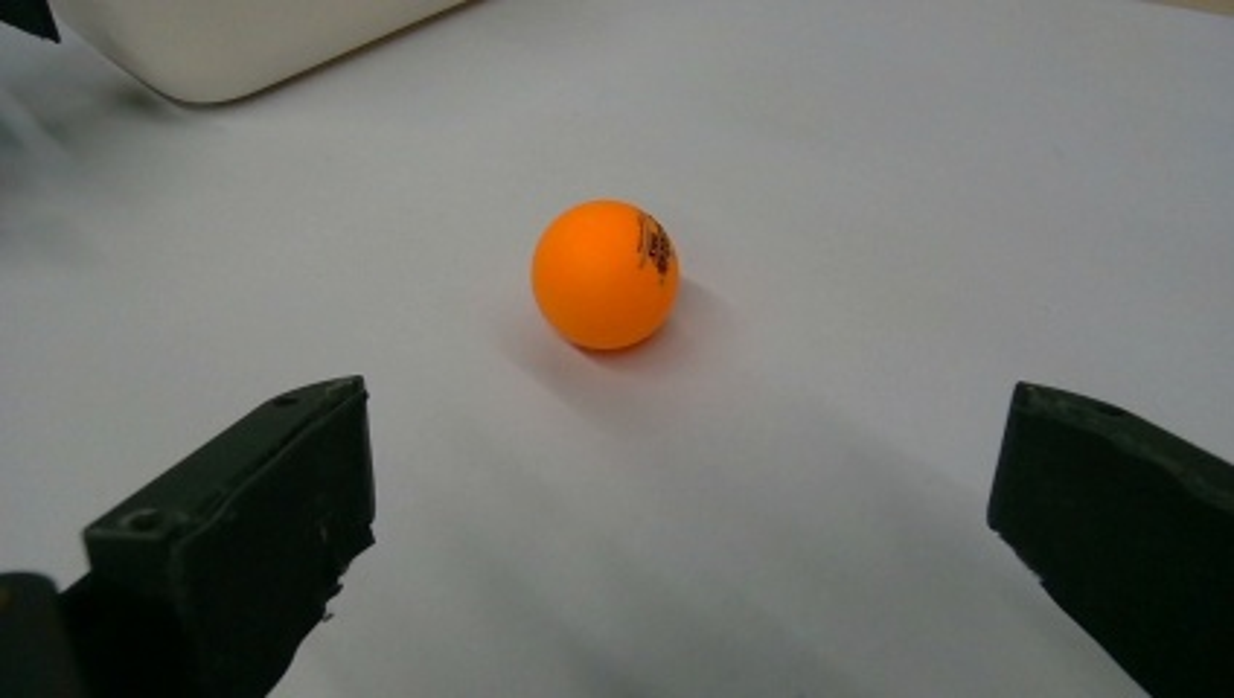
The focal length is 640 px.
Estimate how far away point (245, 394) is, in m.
0.181
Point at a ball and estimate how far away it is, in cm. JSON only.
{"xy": [609, 277], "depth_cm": 15.6}
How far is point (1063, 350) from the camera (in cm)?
16.9
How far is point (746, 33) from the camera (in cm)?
30.8
